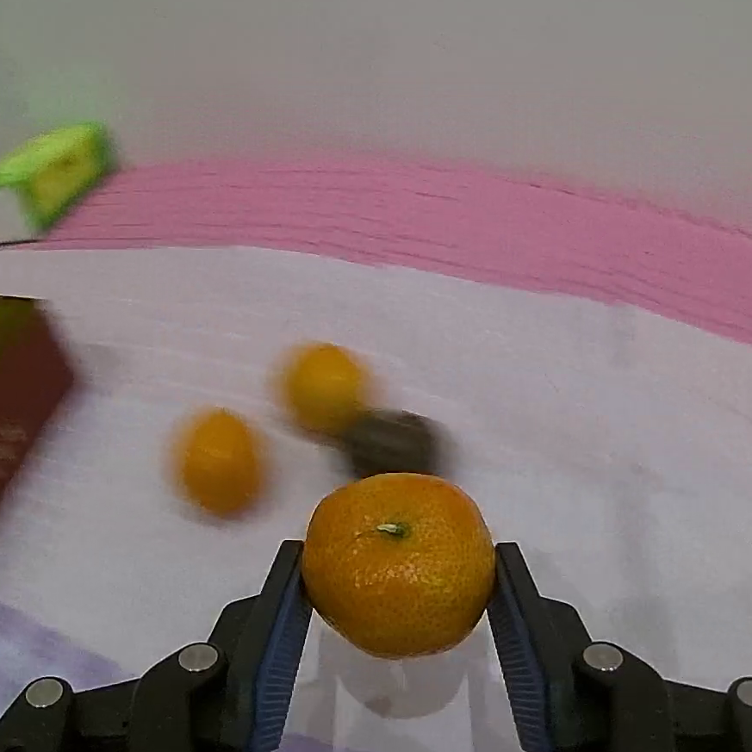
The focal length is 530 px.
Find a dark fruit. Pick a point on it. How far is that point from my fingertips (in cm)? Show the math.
Where the fingertips would meet: pixel (403, 565), depth ≈ 12.9 cm
Dark fruit: pixel (394, 440), depth ≈ 18.7 cm
Ahead = object depth - fingertip depth = 18.7 - 12.9 = 5.8 cm
Right of the fingertips ≈ -0.2 cm
Down from the fingertips ≈ -2.9 cm
Total distance = √(ahead² + right² + down²) = √(5.8² + (-0.2)² + (-2.9)²) = 6.5 cm
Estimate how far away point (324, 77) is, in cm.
35.4
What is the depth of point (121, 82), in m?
0.370
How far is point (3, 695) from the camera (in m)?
0.140
